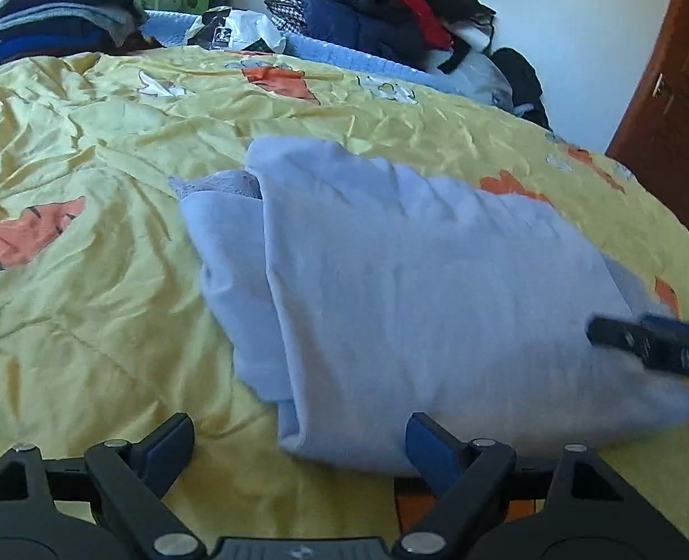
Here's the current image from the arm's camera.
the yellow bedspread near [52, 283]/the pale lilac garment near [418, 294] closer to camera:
the yellow bedspread
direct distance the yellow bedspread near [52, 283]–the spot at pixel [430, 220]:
24.8 cm
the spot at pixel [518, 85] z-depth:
167.1 cm
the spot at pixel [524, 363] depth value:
21.1 cm
